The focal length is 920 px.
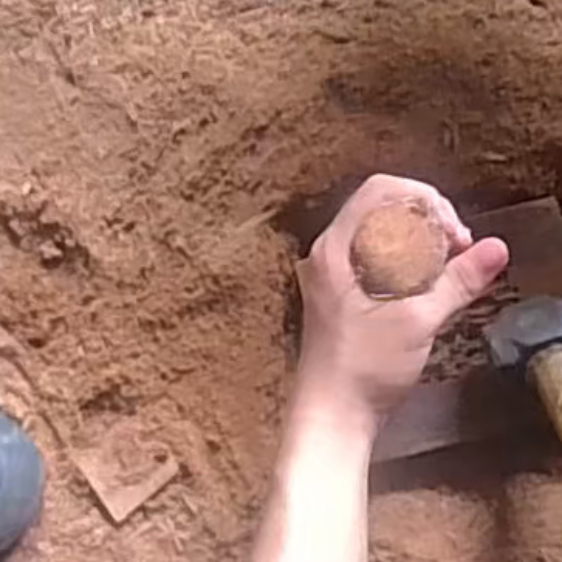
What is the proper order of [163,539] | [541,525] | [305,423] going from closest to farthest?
[305,423], [541,525], [163,539]

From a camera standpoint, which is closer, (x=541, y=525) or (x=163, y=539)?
(x=541, y=525)

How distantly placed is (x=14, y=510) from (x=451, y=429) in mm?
291

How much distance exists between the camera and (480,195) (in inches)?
24.35

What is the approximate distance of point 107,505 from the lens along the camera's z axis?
646 mm

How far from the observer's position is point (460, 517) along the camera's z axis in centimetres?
59.4

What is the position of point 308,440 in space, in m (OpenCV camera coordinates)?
(0.012, 0.067, 0.396)

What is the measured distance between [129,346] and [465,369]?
0.761ft

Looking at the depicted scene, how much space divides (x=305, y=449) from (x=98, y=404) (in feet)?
0.98

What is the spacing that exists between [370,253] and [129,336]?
11.42 inches

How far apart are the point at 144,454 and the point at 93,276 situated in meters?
0.13

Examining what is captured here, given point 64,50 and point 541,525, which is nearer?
point 541,525

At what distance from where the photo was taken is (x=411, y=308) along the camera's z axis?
399mm

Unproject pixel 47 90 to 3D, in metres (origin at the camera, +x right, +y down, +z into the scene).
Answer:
(-0.176, -0.144, 0.696)

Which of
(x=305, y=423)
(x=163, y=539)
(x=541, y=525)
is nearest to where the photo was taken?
(x=305, y=423)

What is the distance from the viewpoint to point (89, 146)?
680 millimetres

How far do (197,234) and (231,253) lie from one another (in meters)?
0.03

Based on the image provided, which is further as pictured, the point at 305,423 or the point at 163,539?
the point at 163,539

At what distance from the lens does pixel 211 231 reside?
2.098 feet

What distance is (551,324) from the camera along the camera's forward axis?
54.0 centimetres

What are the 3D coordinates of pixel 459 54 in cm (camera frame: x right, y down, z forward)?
(12.3, -15.5, 61.7)

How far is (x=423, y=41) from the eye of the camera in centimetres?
62.1

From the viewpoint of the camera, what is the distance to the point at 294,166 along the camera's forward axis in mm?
628
